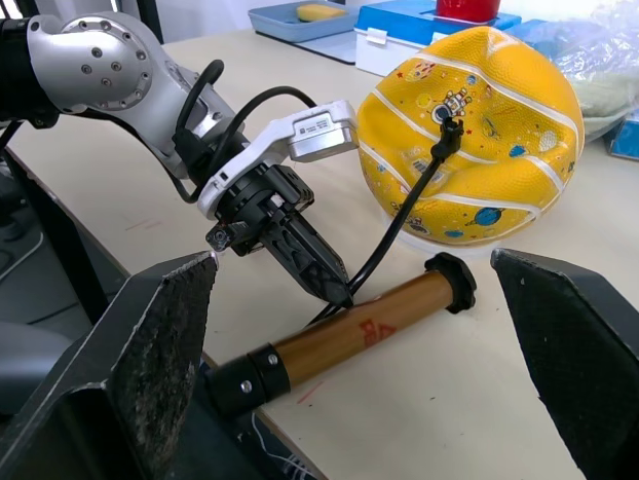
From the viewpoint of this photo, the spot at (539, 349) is 8.3 cm away.
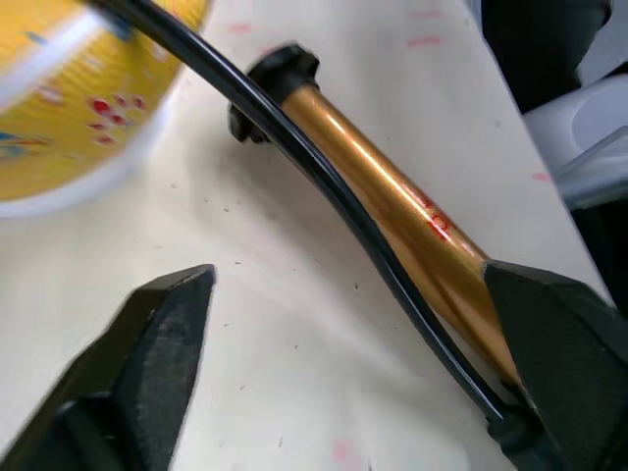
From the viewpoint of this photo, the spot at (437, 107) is 19.4 cm away.
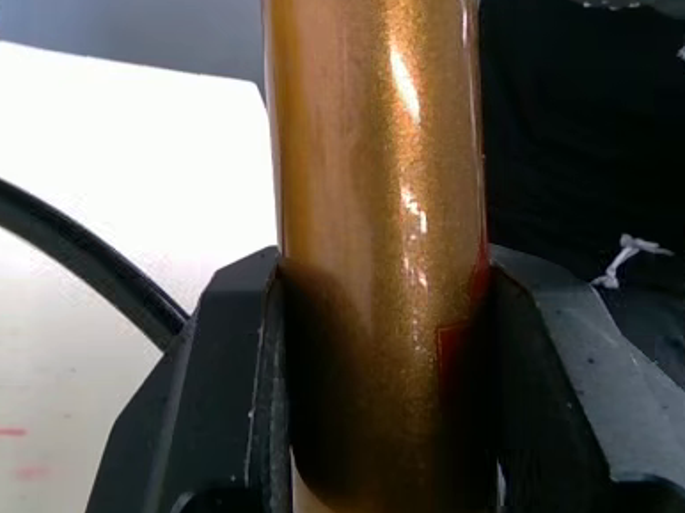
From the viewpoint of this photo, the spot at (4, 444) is 22.2 cm away.
